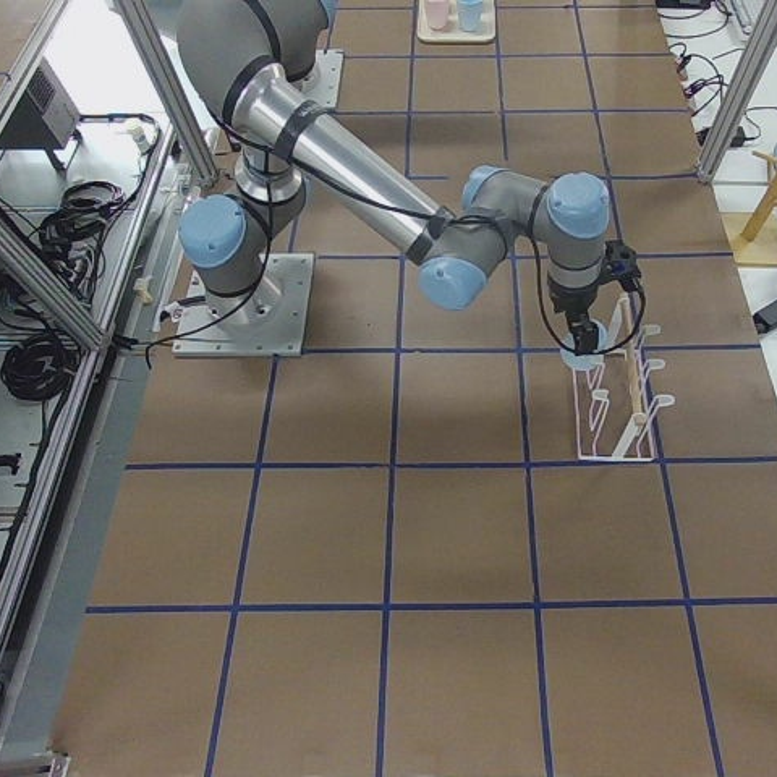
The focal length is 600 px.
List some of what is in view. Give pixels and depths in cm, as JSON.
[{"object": "black power adapter", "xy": [776, 313], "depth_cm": 127.9}, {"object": "wooden mug tree stand", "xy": [761, 237], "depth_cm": 139.7}, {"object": "aluminium frame post", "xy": [768, 28], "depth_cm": 110.3}]
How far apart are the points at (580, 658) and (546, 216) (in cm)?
65.0
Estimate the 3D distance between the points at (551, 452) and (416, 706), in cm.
45.8
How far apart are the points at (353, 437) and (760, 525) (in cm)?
71.4
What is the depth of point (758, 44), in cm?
113.6
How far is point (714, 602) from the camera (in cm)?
93.9
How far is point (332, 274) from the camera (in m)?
1.272
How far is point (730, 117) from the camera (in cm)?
126.6
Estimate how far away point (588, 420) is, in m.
1.090
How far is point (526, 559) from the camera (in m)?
0.978
